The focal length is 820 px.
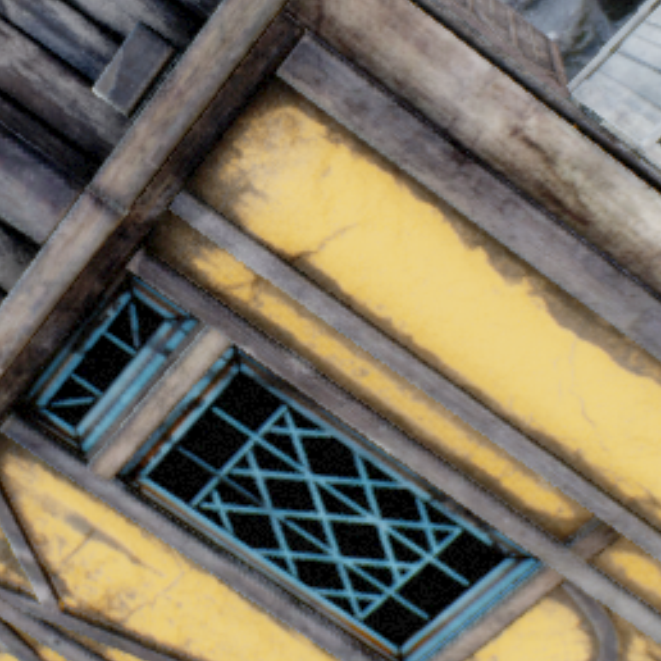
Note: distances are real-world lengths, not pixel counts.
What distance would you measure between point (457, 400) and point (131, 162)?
1.33 m

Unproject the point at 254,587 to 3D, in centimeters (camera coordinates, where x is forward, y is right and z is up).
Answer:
(319, -30, -89)

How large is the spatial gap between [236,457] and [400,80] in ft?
4.60

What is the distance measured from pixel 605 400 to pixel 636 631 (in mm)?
945

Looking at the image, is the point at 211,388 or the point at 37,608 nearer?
the point at 211,388

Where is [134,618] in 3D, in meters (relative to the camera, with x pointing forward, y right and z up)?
(3.31, -0.77, -1.07)

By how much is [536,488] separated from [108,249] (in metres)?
1.63

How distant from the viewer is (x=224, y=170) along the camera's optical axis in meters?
2.44

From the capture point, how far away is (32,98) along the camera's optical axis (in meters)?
2.05

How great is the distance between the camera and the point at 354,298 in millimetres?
2666

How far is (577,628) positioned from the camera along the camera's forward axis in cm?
334

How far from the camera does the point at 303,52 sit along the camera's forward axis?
2237 millimetres

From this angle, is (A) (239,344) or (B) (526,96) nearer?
(B) (526,96)

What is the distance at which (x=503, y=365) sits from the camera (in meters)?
2.80

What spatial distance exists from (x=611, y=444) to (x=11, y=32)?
2264 mm

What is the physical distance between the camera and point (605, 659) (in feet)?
11.2

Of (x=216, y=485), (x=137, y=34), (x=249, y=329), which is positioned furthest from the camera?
(x=216, y=485)

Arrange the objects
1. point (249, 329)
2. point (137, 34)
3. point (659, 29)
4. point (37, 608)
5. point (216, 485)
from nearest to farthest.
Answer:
point (137, 34), point (249, 329), point (216, 485), point (37, 608), point (659, 29)

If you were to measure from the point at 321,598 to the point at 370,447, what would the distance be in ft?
2.22

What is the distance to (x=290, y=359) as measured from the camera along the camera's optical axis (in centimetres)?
273

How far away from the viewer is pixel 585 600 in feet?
10.7

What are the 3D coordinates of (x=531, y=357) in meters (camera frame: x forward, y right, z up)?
(2.79, 0.60, -0.05)

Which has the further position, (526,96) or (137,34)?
(526,96)
